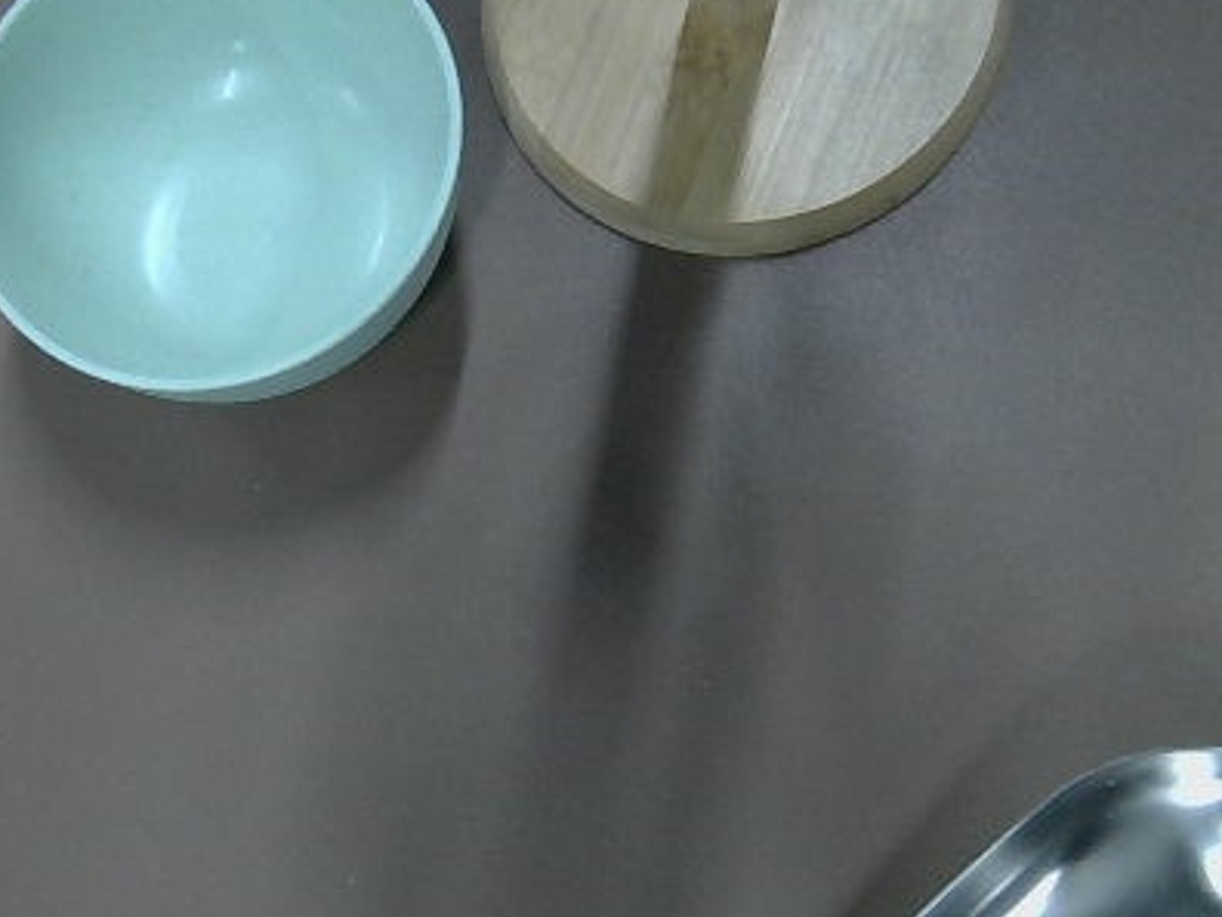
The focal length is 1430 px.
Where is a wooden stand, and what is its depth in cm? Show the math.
Location: (726, 91)
Edge pixels: (495, 92), (989, 92)
Apparent size = 989 - 495 = 494 px
Actual size: about 13.8 cm
Depth = focal length * actual size / apparent size = 1430 * 13.8 / 494 = 39.9 cm
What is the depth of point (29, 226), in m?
0.386
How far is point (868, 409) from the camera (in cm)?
39.3
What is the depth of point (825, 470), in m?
0.392
